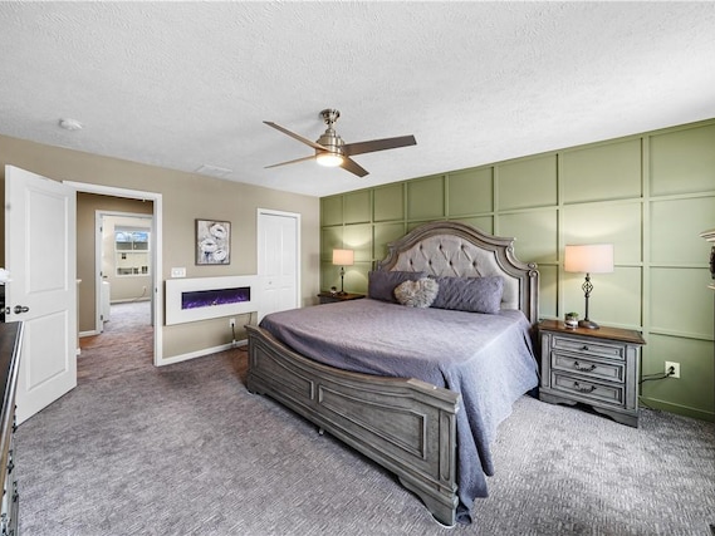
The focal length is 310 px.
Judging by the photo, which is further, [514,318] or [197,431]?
[514,318]

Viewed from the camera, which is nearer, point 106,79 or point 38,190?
point 106,79

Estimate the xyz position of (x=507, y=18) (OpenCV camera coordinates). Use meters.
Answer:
(0.70, -1.18, 1.51)

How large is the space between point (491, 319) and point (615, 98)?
73.0 inches

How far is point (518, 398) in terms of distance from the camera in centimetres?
274

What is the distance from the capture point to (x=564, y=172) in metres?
3.24

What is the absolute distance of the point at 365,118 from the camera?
2457 mm

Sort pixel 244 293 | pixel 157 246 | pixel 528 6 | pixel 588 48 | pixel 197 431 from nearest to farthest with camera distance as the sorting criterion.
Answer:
pixel 528 6
pixel 588 48
pixel 197 431
pixel 157 246
pixel 244 293

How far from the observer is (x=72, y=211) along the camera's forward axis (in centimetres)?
301

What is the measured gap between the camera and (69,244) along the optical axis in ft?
9.84

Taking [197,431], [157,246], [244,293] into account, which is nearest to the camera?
[197,431]

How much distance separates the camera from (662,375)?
2805 mm

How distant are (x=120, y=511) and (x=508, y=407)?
2.42 metres

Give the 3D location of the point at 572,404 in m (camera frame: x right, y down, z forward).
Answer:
(1.85, 1.19, 2.79)

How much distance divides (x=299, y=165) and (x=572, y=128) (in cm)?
269

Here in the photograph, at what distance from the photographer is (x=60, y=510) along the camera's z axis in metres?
1.57

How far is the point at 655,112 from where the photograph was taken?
8.18ft

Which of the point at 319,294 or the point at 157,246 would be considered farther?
the point at 319,294

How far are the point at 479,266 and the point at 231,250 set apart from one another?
10.9 feet

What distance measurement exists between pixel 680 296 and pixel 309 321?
312 centimetres

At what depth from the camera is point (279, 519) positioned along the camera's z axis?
159cm

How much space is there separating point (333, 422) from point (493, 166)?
322 cm

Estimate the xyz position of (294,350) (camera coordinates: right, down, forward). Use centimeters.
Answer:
(-52, 67, 250)
